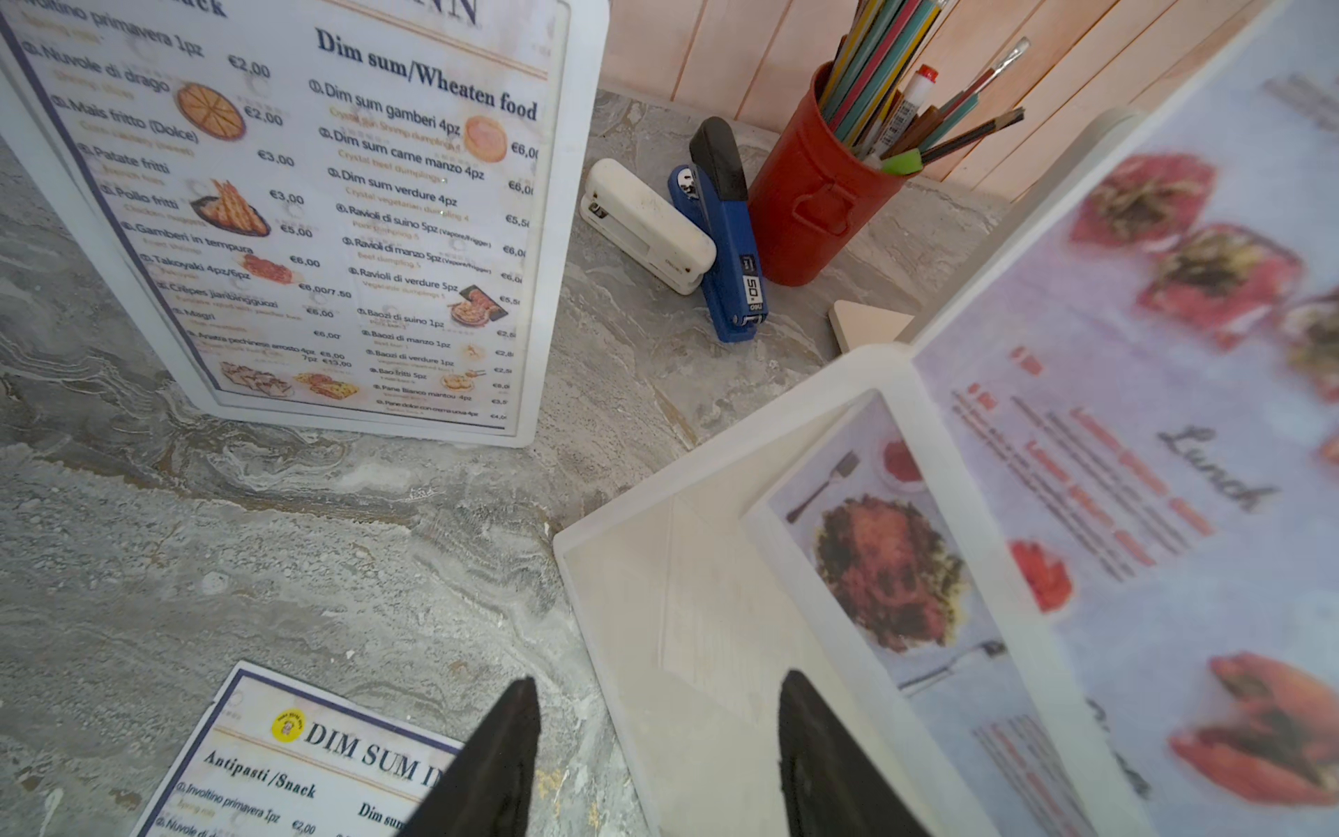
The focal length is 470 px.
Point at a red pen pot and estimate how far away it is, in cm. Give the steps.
Position in the image: (816, 193)
Endpoints: (774, 147), (859, 229)
Apparent size = √((859 - 774)² + (229 - 147)²) = 118 px
True size ≈ 8.1 cm
Depth = focal length × true size / apparent size = 470 × 8.1 / 118 = 32.3 cm
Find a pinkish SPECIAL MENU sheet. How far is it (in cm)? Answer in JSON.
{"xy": [1132, 379], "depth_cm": 8.8}
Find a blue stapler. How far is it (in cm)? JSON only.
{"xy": [708, 193], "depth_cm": 34.9}
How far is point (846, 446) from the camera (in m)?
0.128
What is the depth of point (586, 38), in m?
0.130
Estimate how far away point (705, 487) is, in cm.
17.2
